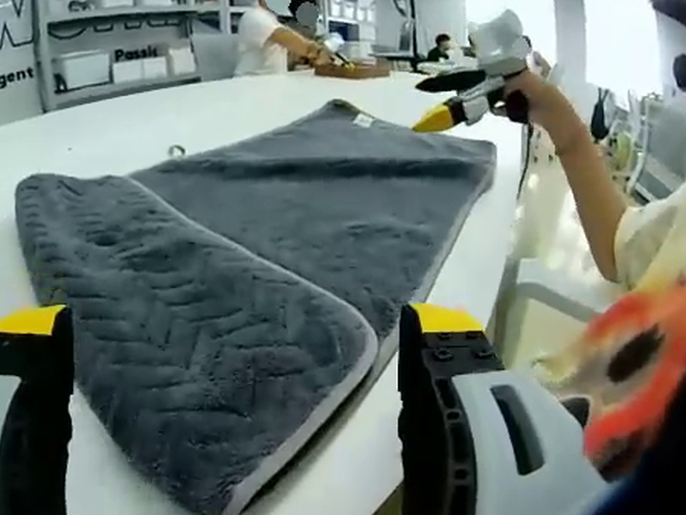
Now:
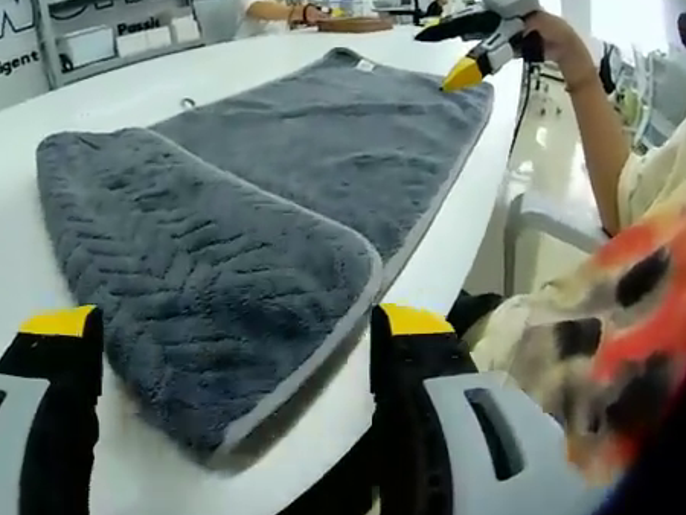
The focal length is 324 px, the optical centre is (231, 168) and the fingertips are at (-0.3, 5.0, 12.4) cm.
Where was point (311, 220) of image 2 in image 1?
[308, 293]
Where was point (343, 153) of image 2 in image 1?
[339, 220]
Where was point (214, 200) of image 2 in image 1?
[208, 265]
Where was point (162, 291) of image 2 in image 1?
[165, 365]
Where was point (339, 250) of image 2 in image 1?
[336, 325]
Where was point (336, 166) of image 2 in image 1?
[331, 235]
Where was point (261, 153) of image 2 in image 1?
[254, 214]
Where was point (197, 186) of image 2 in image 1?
[189, 247]
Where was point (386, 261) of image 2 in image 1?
[380, 340]
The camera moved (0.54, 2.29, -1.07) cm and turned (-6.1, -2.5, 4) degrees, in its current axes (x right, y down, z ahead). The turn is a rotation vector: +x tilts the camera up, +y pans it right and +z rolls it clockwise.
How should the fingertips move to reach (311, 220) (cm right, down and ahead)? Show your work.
Match in image 1: (308, 293)
Lens distortion: too large to triangulate
Depth by eye ≈ 18.7 cm
Right of the camera ≈ 4.8 cm
Down from the camera ≈ 3.1 cm
From the fingertips = (right, down, depth) - fingertips = (4.8, 3.1, 18.7) - (-0.3, 5.0, 12.4) = (5.1, -1.9, 6.3) cm
Would the fingertips close on that exact spot? no
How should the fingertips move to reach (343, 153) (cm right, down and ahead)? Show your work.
Match in image 1: (339, 220)
Lens distortion: too large to triangulate
Depth by eye ≈ 25.9 cm
Right of the camera ≈ 9.3 cm
Down from the camera ≈ -1.3 cm
From the fingertips = (right, down, depth) - fingertips = (9.3, -1.3, 25.9) - (-0.3, 5.0, 12.4) = (9.6, -6.3, 13.5) cm
Would the fingertips close on that exact spot? no
